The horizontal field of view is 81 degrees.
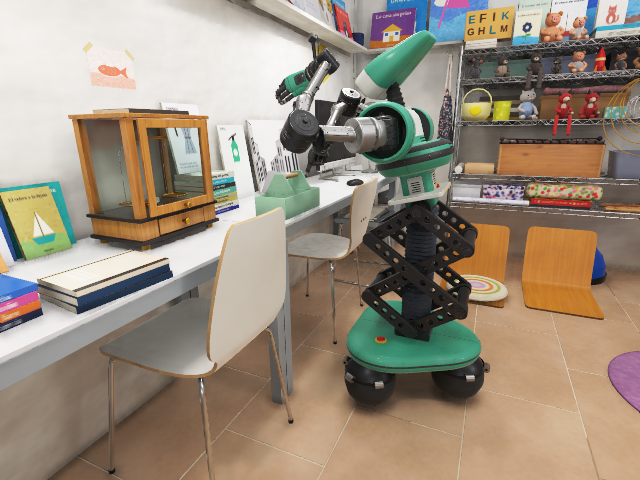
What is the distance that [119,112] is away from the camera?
104.7 cm

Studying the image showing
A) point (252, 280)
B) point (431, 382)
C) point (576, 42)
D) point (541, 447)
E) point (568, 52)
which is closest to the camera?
point (252, 280)

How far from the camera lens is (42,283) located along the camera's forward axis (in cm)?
76.9

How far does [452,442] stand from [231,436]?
797mm

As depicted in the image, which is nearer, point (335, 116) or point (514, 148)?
point (335, 116)

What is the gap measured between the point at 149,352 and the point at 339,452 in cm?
72.8

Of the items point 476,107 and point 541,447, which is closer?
point 541,447

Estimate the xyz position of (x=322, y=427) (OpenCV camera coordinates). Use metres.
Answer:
(0.009, 0.705, 1.407)

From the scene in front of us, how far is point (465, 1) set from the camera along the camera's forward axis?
2.83 meters

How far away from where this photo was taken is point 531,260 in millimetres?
2652

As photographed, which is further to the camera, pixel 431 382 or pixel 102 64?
pixel 431 382

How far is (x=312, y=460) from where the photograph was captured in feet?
4.16

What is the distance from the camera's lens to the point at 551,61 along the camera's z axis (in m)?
2.57

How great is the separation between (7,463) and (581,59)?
3.41 m

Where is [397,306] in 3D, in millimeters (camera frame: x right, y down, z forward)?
(369, 317, 1783)

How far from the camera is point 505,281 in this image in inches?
106.48

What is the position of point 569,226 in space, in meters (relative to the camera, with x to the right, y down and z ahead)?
(1.991, -0.108, 2.984)

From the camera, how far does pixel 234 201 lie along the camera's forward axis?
1.65 metres

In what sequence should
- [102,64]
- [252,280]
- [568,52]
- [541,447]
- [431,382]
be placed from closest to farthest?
1. [252,280]
2. [102,64]
3. [541,447]
4. [431,382]
5. [568,52]

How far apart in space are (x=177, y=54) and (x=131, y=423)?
146.1 cm

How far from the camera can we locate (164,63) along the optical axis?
57.19 inches

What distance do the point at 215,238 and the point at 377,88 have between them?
29.67 inches

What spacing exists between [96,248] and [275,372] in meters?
0.79
